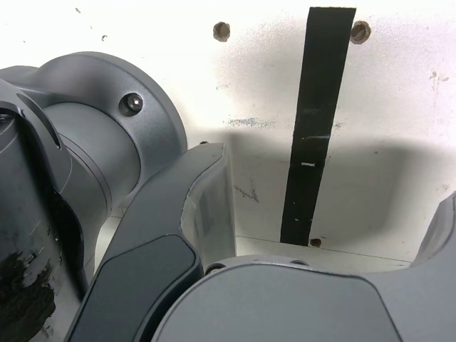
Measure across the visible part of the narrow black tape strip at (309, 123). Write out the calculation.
True size ≈ 2.0 cm
Edge pixels: (295, 120), (331, 128)
Apparent size = √((331 - 295)² + (128 - 120)²) = 37 px
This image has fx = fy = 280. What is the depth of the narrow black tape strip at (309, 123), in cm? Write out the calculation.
Depth = focal length × true size / apparent size = 280 × 2.0 / 37 = 15.1 cm
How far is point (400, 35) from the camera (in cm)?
12.3
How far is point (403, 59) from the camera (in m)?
0.127
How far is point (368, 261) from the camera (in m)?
0.198
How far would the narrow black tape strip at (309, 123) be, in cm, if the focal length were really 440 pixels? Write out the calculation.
Depth = focal length × true size / apparent size = 440 × 2.0 / 37 = 23.8 cm
